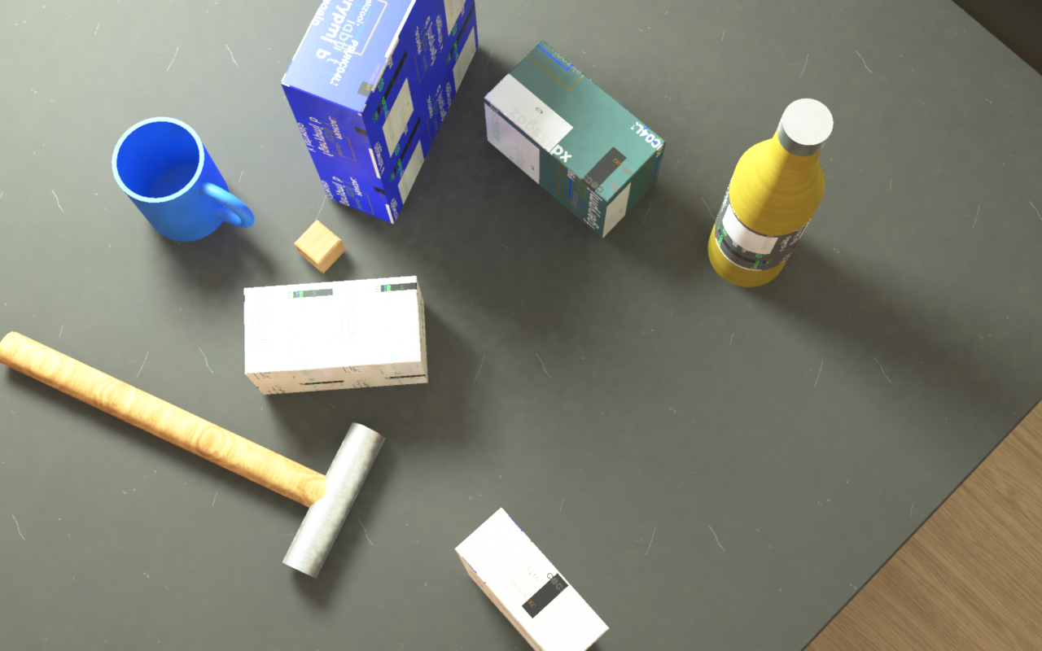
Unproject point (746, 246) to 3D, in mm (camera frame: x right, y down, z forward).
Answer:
(157, -55, 912)

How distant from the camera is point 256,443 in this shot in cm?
94.8

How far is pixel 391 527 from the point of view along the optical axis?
3.098ft

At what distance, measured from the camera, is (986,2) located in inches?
42.50

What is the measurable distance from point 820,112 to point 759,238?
0.13m

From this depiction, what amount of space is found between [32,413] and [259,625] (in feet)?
0.77

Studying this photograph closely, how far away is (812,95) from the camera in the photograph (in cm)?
103.3

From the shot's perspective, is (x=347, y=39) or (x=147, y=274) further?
(x=147, y=274)

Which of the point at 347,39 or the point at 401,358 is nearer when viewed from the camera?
the point at 347,39

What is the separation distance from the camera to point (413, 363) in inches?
36.00

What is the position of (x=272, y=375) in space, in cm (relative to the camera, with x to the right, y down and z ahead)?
(-17.4, 3.5, 91.9)

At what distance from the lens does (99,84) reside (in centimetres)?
104.3

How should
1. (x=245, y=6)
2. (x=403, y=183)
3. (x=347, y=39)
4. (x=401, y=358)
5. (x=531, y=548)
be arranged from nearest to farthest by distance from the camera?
(x=531, y=548) → (x=347, y=39) → (x=401, y=358) → (x=403, y=183) → (x=245, y=6)

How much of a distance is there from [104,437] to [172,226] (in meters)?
0.16

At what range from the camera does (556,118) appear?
94.6 centimetres

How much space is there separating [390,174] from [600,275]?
178mm

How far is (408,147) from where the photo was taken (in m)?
0.96

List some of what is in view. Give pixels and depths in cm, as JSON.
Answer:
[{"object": "box", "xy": [528, 587], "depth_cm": 75.8}, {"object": "hammer", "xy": [217, 445], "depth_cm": 93.6}]
